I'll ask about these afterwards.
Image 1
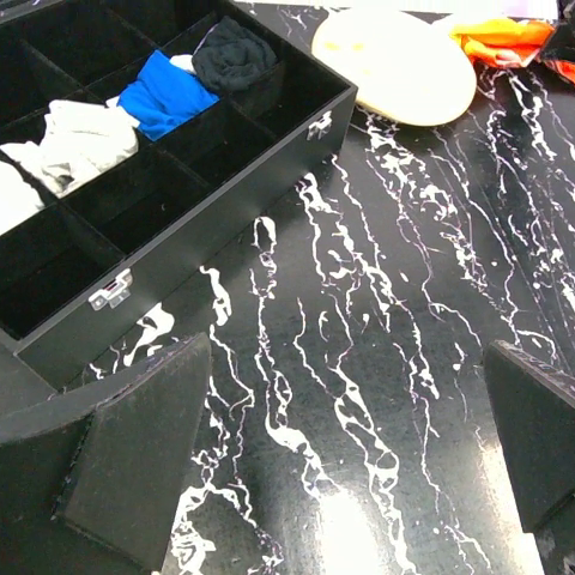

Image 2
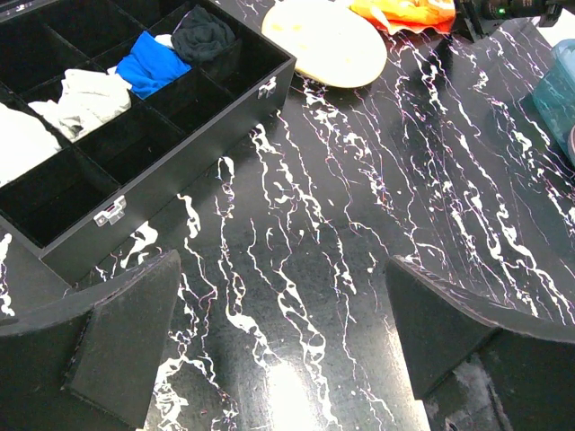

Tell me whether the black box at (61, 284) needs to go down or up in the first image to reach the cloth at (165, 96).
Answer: up
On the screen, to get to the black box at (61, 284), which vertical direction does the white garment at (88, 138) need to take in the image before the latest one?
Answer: down
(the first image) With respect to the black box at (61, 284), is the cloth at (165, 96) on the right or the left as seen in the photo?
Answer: right
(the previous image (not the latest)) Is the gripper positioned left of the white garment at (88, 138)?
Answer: no
